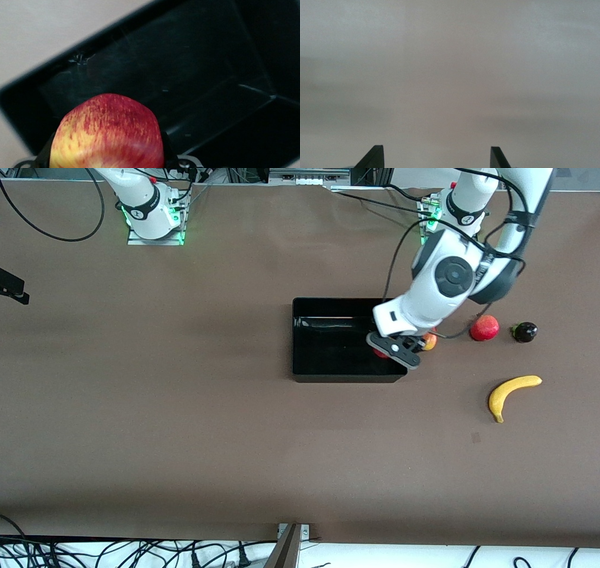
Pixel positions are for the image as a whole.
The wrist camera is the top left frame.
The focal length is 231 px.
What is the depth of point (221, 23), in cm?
33.6
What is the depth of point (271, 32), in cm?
31.3
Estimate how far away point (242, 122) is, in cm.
35.2
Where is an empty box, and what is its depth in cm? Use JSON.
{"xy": [200, 58], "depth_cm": 33.8}
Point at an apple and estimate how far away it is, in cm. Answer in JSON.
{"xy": [105, 144], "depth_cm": 11.2}
